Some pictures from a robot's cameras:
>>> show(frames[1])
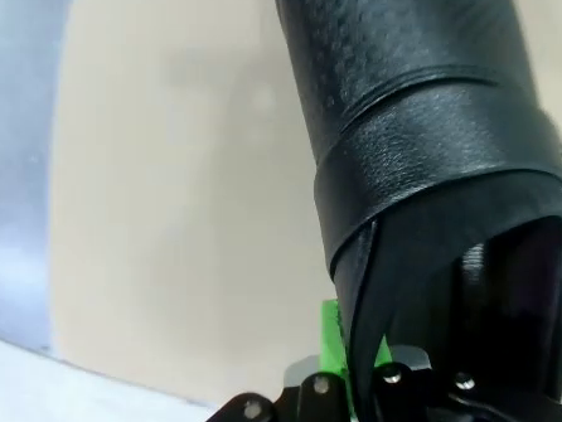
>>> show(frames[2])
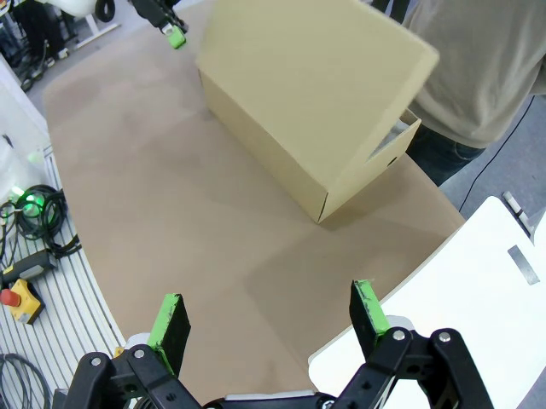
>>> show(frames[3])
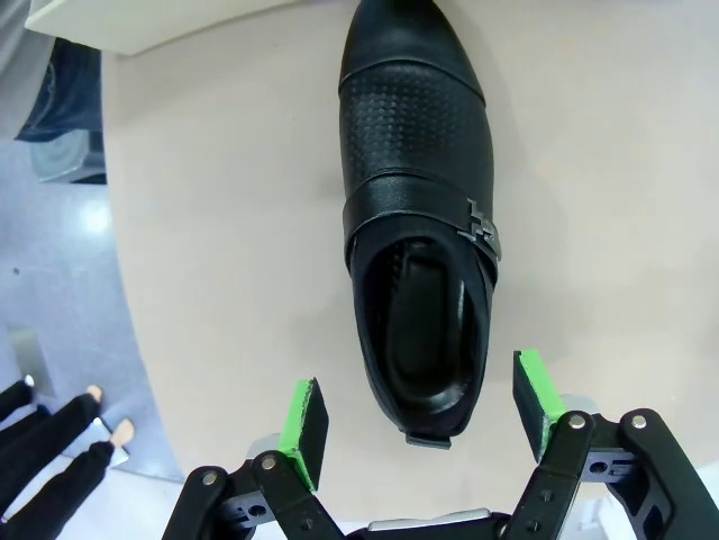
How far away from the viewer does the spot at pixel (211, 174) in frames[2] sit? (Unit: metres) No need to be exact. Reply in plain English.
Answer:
The camera is separated from the spot at pixel (211, 174) in frames[2] by 0.58 meters.
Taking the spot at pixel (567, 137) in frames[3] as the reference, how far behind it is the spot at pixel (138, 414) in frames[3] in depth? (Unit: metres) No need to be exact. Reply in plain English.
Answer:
The additional distance from the camera to the spot at pixel (138, 414) in frames[3], beyond the spot at pixel (567, 137) in frames[3], is 1.22 meters.
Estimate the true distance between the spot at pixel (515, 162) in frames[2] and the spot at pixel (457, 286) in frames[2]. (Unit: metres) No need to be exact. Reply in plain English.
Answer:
The spot at pixel (515, 162) in frames[2] and the spot at pixel (457, 286) in frames[2] are 1.23 meters apart.
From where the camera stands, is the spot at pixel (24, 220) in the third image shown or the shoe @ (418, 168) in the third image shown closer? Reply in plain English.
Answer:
Depth-wise, of the spot at pixel (24, 220) in the third image shown and the shoe @ (418, 168) in the third image shown, the nearer is the shoe @ (418, 168) in the third image shown.
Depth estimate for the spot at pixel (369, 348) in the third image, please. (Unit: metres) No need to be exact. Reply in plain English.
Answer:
The spot at pixel (369, 348) in the third image appears at a camera distance of 0.21 meters.
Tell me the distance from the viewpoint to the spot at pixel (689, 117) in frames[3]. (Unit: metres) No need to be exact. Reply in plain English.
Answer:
The estimated depth of the spot at pixel (689, 117) in frames[3] from the camera is 0.22 meters.
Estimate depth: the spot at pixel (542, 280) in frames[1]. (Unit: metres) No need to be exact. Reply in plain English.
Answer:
The depth of the spot at pixel (542, 280) in frames[1] is 0.11 meters.
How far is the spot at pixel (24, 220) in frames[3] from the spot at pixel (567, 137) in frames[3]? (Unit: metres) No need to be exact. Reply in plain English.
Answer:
Measured in 3D, the distance from the spot at pixel (24, 220) in frames[3] to the spot at pixel (567, 137) in frames[3] is 1.94 meters.
